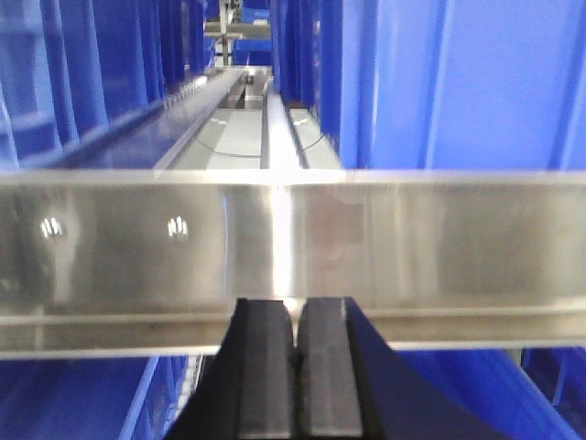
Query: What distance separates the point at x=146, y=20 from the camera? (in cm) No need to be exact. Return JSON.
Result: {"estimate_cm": 51}
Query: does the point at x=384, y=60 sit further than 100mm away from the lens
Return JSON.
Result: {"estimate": true}
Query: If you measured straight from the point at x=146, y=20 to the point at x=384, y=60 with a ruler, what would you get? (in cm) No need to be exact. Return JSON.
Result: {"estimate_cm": 38}
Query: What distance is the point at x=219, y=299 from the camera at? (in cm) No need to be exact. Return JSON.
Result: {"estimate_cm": 23}
